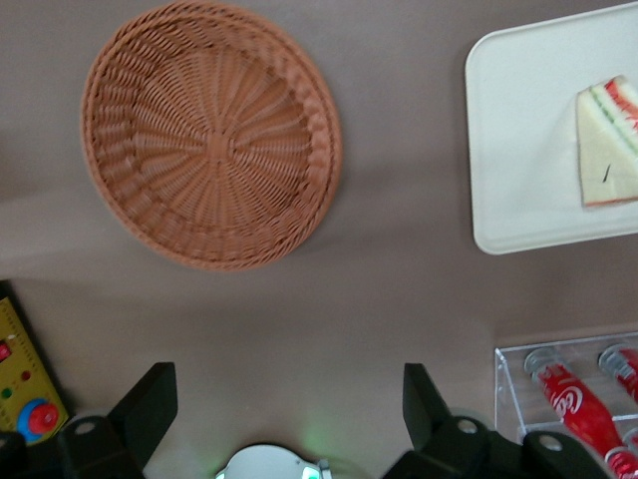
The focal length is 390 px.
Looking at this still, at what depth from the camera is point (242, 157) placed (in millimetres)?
473

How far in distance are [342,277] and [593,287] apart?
0.350 metres

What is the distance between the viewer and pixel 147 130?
465 millimetres

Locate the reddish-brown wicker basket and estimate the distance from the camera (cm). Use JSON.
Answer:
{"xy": [211, 135], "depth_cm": 46.5}

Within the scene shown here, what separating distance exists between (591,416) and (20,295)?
2.587ft

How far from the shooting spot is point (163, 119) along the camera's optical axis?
461 millimetres

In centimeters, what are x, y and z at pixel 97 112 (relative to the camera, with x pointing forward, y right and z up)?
(42.3, -24.7, 14.6)

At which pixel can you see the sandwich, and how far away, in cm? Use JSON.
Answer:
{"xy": [610, 145], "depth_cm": 45.6}

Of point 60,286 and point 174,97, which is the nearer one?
point 174,97

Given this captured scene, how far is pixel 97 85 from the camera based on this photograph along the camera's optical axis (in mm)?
407

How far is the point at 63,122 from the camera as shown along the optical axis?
47.8cm

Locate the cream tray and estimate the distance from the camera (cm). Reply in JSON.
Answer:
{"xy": [518, 150], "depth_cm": 46.8}

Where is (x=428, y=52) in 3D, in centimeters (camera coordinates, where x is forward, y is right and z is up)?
(43.4, 12.0, 21.7)

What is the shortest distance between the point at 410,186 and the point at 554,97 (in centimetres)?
19.1

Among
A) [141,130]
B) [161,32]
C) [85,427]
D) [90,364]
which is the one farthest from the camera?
[90,364]

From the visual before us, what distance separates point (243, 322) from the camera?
57.6cm

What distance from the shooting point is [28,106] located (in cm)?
47.2

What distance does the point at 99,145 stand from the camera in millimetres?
437

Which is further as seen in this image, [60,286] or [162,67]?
[60,286]

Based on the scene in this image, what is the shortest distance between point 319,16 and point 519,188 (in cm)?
31.6
